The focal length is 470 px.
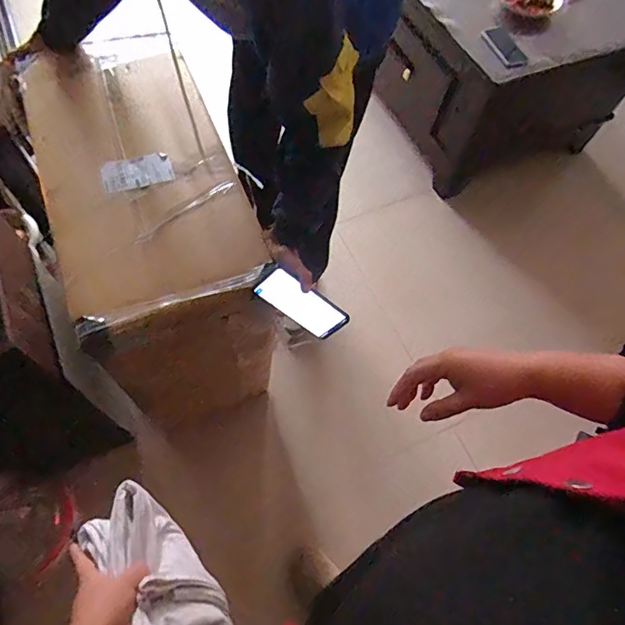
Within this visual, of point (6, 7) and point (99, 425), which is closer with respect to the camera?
point (99, 425)

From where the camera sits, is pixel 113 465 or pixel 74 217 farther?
pixel 113 465

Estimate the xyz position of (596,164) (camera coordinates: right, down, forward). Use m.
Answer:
(1.180, -0.617, 1.973)

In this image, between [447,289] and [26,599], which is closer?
[26,599]

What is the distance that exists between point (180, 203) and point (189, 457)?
0.80 metres

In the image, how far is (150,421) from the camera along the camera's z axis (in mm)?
1304

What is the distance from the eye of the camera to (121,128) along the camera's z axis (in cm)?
93.0

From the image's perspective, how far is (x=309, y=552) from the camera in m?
1.21

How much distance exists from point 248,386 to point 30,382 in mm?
572

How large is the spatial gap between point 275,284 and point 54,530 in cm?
75.5

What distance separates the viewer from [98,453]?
1.13 meters

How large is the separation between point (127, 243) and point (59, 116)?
297 mm

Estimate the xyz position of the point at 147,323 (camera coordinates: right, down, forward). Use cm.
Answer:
(-27.1, 1.7, 76.7)

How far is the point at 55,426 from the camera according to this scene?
1.07 metres

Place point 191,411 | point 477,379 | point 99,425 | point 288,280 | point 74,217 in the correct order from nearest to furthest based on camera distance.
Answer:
point 477,379
point 288,280
point 74,217
point 99,425
point 191,411

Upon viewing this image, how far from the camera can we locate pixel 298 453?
1453mm

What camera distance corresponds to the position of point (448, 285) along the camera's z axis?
1940mm

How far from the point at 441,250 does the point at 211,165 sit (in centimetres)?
119.8

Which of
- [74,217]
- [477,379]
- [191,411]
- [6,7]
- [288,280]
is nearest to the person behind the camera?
[477,379]

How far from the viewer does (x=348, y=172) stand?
2.23 meters

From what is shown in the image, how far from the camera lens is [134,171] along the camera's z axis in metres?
0.86

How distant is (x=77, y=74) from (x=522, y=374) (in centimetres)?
102.6

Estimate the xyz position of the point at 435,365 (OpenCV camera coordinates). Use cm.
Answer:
(11.9, 5.1, 45.9)
